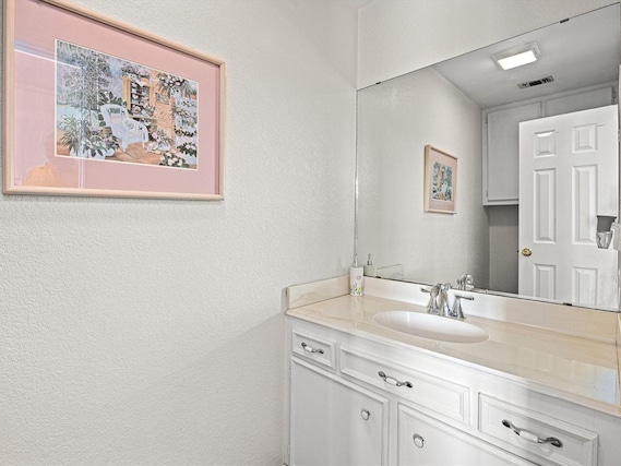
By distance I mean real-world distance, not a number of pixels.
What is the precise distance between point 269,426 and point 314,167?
49.5 inches

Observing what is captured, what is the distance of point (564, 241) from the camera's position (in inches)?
54.2

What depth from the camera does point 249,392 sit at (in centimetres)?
151

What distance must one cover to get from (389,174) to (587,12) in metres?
0.99

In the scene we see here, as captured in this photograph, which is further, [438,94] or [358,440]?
[438,94]

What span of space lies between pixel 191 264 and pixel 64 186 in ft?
1.59

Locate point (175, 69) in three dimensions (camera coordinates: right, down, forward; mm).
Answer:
(-491, -593, 1244)

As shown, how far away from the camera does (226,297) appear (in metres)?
1.42

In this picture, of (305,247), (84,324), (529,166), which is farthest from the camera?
(305,247)

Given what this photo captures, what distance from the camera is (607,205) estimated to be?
1.28 meters

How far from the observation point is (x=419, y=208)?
6.07ft

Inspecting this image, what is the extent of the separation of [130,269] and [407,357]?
98cm

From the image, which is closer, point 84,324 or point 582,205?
point 84,324

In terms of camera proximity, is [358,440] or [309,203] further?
[309,203]

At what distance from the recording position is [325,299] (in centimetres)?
184

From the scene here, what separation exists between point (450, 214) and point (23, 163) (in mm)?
1681

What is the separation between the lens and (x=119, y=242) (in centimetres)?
112

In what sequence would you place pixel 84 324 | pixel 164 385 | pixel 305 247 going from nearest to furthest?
pixel 84 324, pixel 164 385, pixel 305 247

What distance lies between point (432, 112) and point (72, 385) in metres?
1.87

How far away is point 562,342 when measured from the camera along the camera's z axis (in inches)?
50.3

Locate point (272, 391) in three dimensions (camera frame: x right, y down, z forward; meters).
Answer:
(-0.18, 0.73, 1.60)

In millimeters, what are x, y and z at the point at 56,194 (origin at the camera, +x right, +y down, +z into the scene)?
(-741, -111, 986)

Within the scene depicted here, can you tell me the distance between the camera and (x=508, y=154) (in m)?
1.54
